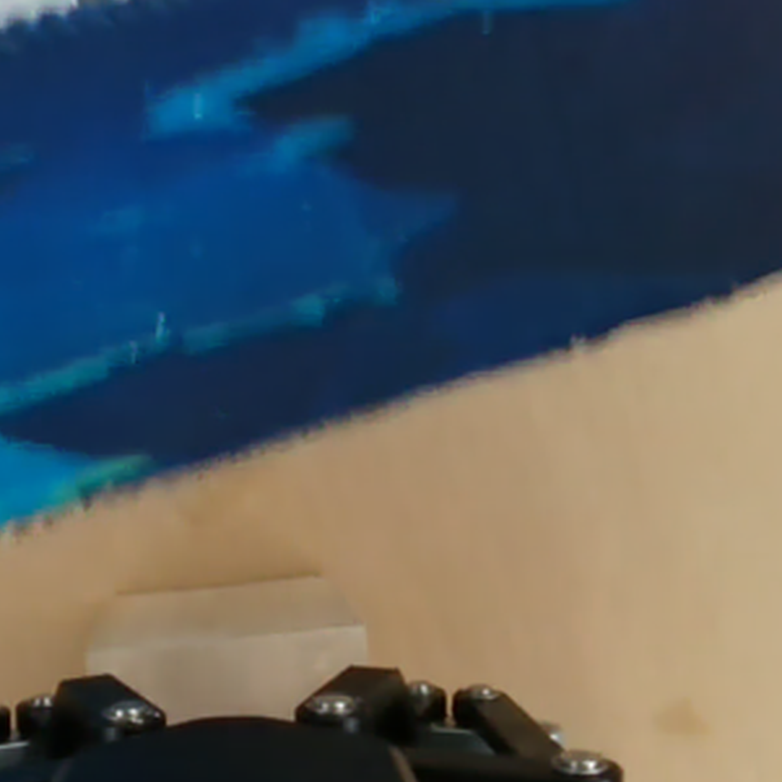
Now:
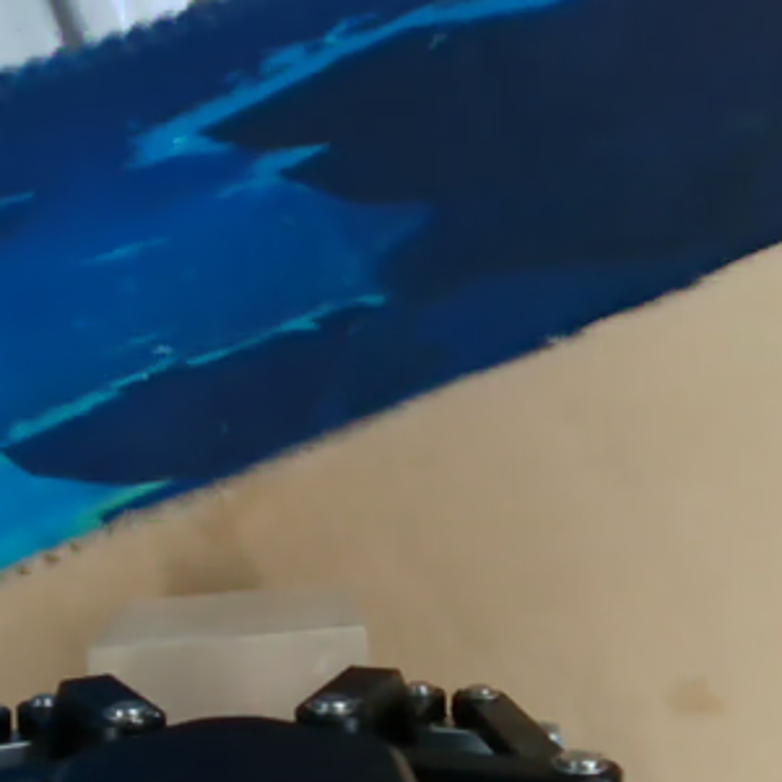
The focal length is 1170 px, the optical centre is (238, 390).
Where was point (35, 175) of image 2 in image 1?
[37, 128]
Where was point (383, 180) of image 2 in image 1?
[405, 164]
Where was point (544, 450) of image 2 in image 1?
[550, 463]
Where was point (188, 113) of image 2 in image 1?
[211, 80]
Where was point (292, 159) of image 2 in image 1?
[316, 138]
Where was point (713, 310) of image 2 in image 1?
[739, 329]
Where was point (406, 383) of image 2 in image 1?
[412, 380]
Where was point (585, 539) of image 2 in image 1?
[585, 558]
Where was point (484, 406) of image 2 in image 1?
[491, 411]
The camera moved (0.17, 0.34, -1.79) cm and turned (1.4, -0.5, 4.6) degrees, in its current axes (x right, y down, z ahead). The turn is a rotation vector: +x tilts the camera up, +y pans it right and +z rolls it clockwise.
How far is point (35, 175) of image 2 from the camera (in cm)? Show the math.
In image 1: (37, 128)
Lens distortion: small
Without the rotation = (37, 128) rotated by (-1.4, 0.5, -4.6) degrees = (29, 175)
Parallax in x = 29 − 35 = -6 px, too small to triangulate
Depth ≈ 33.2 cm
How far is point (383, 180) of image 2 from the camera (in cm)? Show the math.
In image 1: (405, 164)
Lens distortion: small
Without the rotation = (405, 164) rotated by (-1.4, 0.5, -4.6) degrees = (397, 180)
Parallax in x = 397 − 383 = 14 px
Pixels from centre = 397 − 238 = 159 px
Depth = (focal length × move right − pixels from centre × move ahead) / parallax = (1170 × 0.17 − 159 × (-1.79)) / 14 = (198.9 − (-284.61)) / 14 = 483.51 / 14 = 34.5 cm
